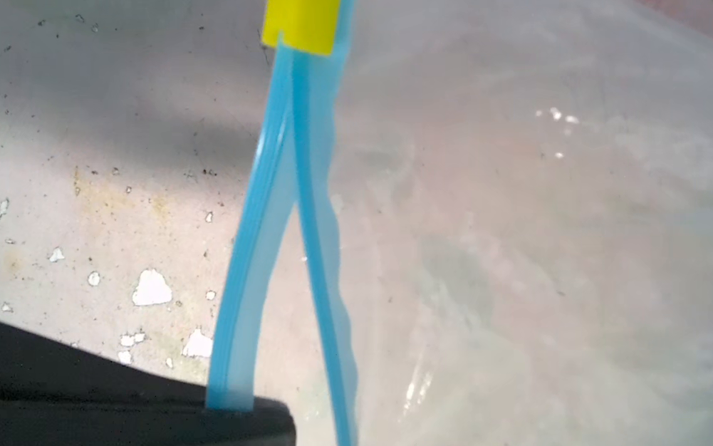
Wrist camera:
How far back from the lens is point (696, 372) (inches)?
~8 in
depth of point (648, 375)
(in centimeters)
~21 cm
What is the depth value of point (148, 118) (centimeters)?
~23 cm
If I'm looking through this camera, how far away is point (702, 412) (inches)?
~8 in
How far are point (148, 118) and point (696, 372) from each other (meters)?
~0.27 m
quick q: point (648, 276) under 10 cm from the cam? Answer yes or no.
no
